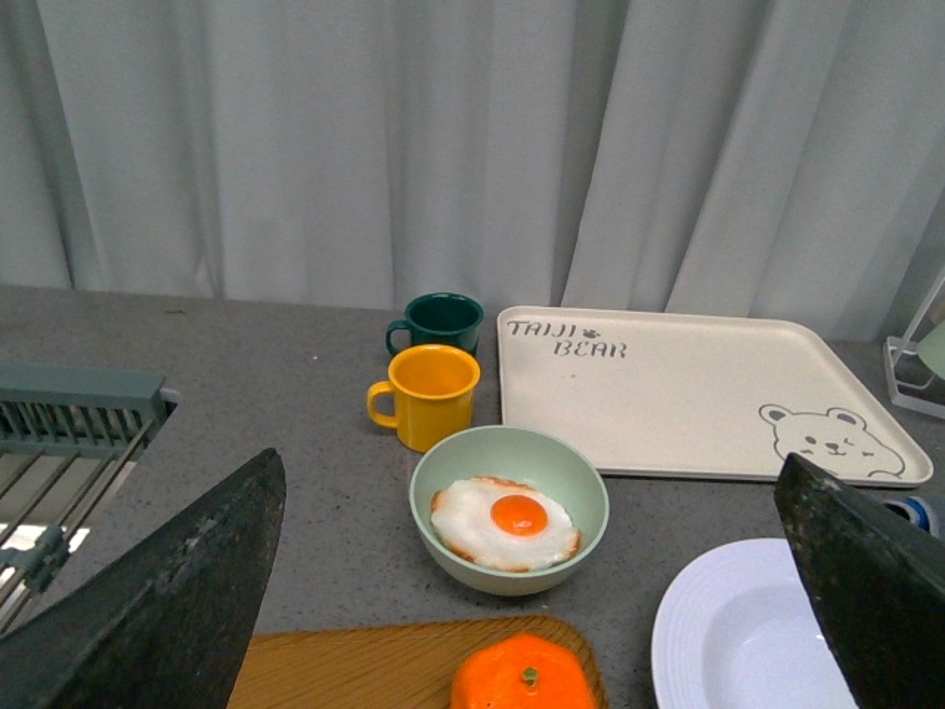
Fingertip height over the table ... 0.279 m
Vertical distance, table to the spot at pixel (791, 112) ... 0.255 m
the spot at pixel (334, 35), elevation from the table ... 0.299 m
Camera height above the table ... 0.349 m
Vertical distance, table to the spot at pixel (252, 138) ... 0.198 m
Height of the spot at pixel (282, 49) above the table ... 0.284 m
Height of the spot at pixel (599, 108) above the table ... 0.244 m
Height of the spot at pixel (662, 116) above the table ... 0.244 m
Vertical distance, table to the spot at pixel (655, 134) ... 0.226 m
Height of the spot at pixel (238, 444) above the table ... 0.000 m
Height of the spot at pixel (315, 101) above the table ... 0.238 m
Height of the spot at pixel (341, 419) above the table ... 0.000 m
